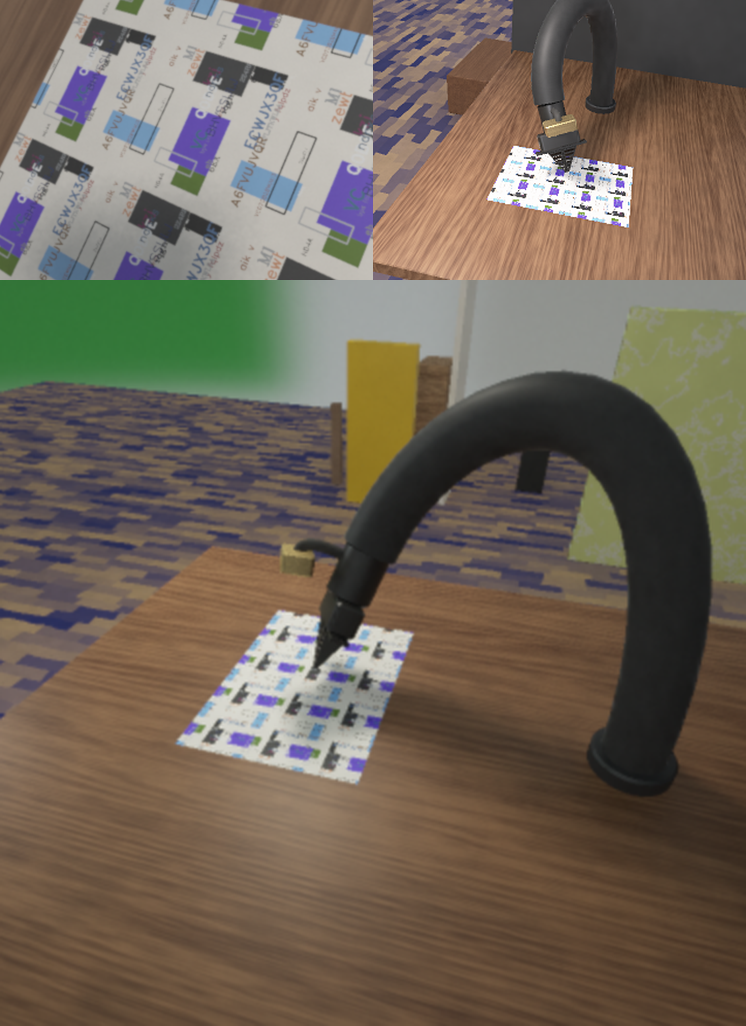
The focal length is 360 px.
pixel (x=54, y=240) depth - 6.9 in
straight-line distance pixel (x=358, y=266) to pixel (x=0, y=2) - 9.4 in
which nearer pixel (x=103, y=77) vs pixel (x=0, y=2) - pixel (x=103, y=77)
pixel (x=229, y=28) to pixel (x=39, y=159) dist - 4.4 in
farther of pixel (x=358, y=266) and pixel (x=39, y=159) - pixel (x=39, y=159)
pixel (x=347, y=124) camera range - 5.4 in
camera depth of pixel (x=229, y=28) - 6.7 in
